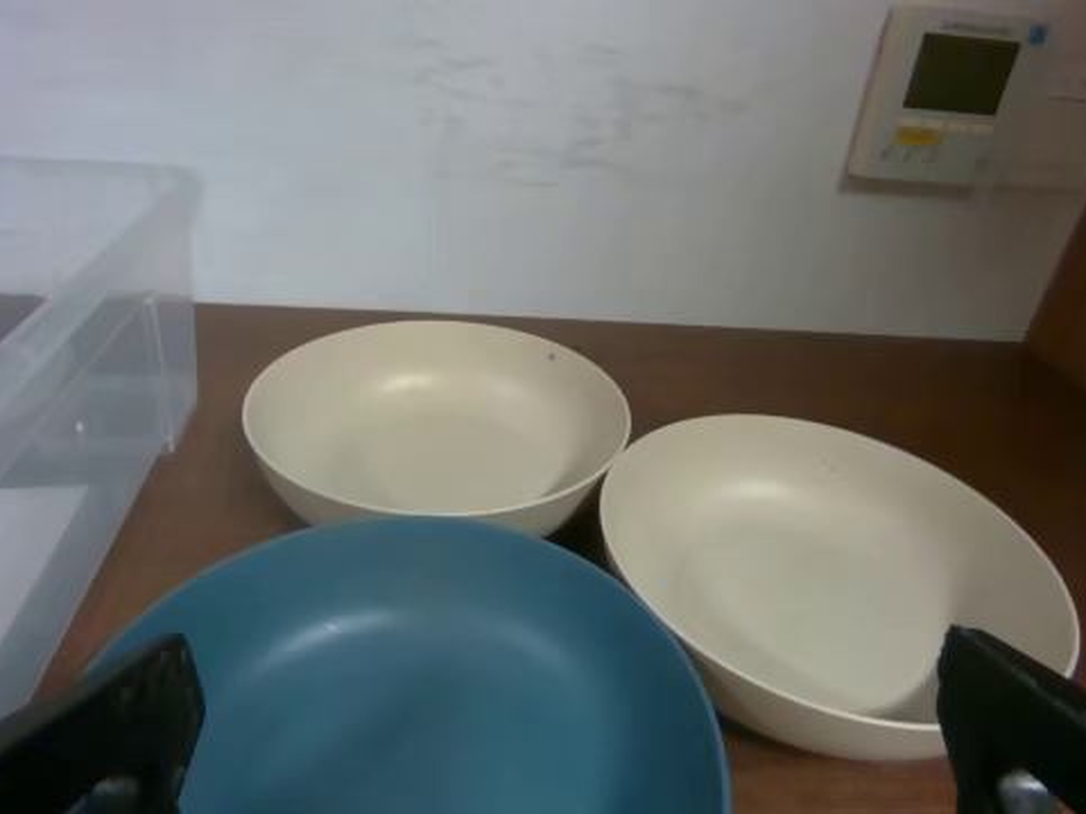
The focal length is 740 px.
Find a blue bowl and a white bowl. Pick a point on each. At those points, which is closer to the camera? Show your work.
Blue bowl: at (440, 674), depth ≈ 28.6 cm
White bowl: at (451, 419), depth ≈ 46.4 cm
Depths: 28.6 < 46.4
Closer: blue bowl
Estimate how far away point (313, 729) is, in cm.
26.3
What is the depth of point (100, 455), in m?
0.31
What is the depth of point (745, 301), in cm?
64.5
